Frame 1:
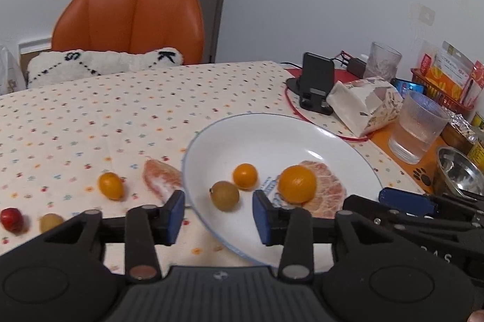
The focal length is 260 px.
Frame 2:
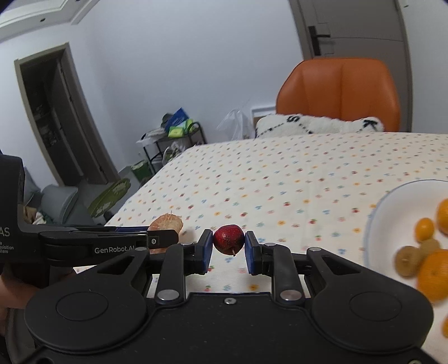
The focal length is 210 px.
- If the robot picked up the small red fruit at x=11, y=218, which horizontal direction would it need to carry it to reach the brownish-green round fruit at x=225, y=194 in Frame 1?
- right
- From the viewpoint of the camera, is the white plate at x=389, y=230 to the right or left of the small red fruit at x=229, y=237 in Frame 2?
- right
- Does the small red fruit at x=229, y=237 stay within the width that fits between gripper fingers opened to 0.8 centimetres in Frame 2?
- no
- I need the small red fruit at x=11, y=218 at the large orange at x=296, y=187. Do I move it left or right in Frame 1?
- right
